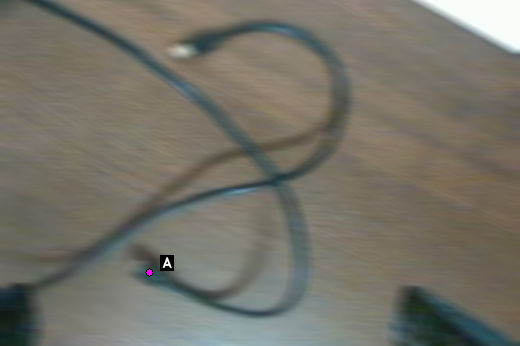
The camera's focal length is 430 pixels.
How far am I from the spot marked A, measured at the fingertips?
About 0.246 m

